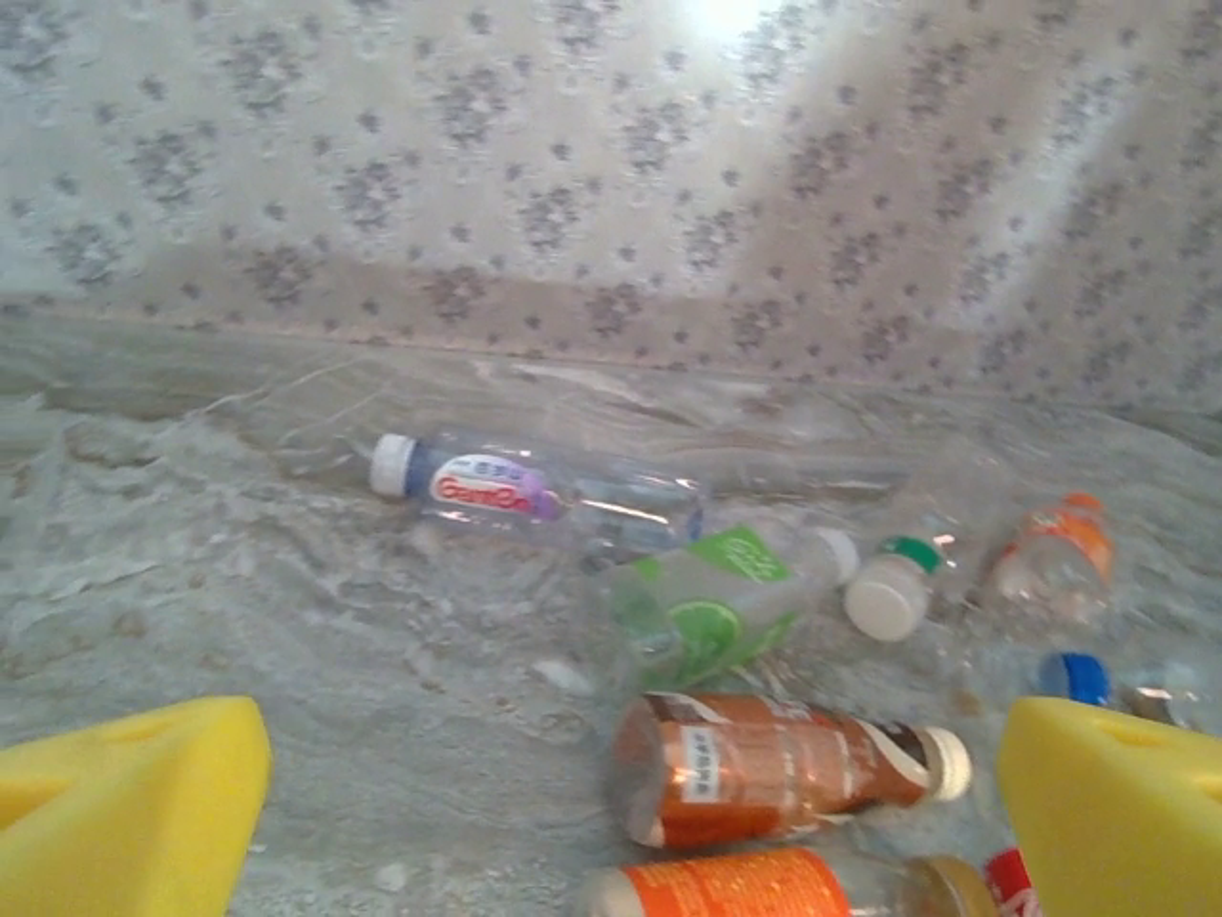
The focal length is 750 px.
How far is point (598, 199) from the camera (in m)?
0.500
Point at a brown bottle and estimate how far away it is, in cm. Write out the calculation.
Position in the image: (711, 768)
Edge pixels: (791, 703), (791, 835)
Apparent size = 835 - 703 = 132 px
True size ≈ 5.0 cm
Distance = focal length × true size / apparent size = 750 × 5.0 / 132 = 28.4 cm
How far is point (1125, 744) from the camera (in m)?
0.075
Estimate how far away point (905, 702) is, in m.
0.397
